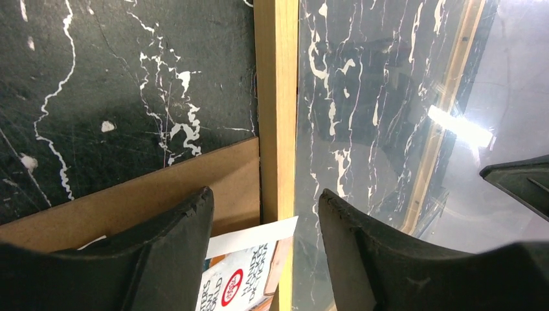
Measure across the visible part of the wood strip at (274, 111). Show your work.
Actual size ~ 2.1 cm
Edges: (258, 111), (296, 111)
Size in the image = 296 - 258 = 38 px
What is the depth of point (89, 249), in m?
0.069
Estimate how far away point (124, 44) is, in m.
0.100
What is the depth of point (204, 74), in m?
0.127
